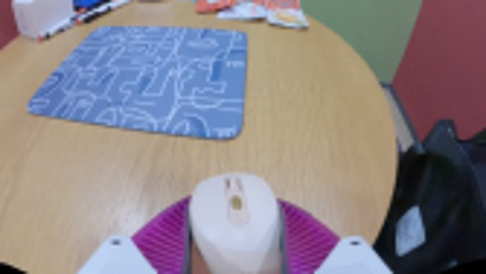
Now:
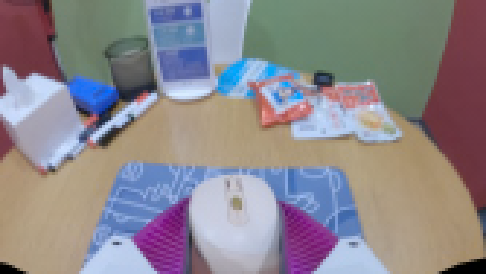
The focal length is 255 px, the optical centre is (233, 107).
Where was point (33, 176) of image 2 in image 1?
[31, 44]
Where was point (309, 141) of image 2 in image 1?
[228, 20]
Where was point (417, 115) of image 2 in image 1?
[388, 79]
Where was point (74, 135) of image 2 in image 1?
[67, 17]
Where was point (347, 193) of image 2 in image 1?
[244, 44]
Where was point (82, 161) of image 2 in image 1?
[70, 32]
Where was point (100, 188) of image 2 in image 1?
[78, 40]
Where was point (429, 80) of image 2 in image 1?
[398, 45]
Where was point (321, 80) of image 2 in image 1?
out of view
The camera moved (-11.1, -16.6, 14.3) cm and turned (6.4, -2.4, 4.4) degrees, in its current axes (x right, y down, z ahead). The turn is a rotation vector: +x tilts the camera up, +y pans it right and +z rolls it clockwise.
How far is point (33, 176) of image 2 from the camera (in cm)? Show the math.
In image 1: (31, 44)
Lens distortion: too large to triangulate
Depth ≈ 29.8 cm
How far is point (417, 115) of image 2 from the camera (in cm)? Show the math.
In image 1: (388, 79)
Lens distortion: too large to triangulate
Depth ≈ 141.6 cm
